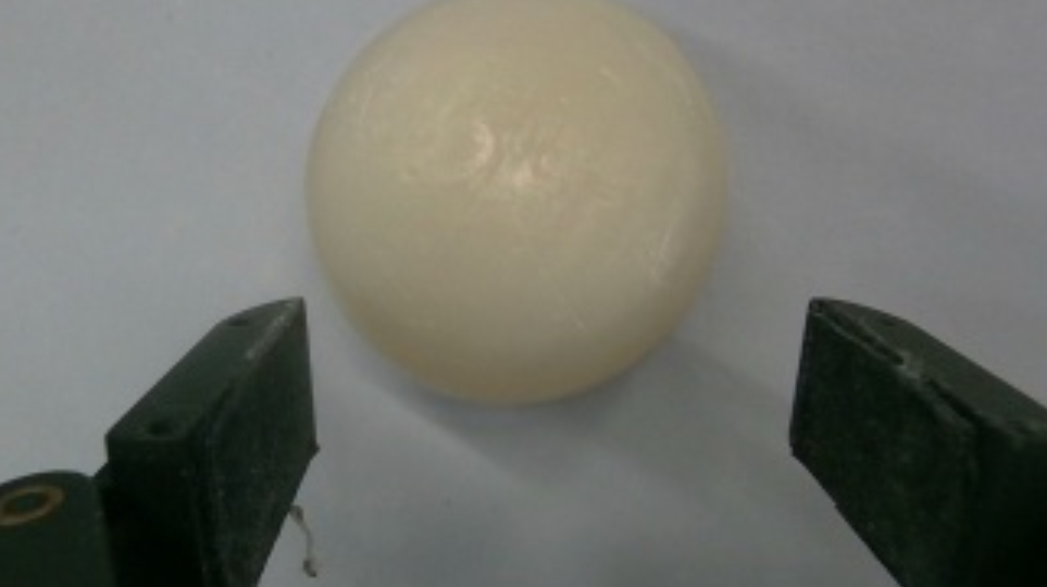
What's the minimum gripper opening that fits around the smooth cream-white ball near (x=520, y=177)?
Roughly 0.062m
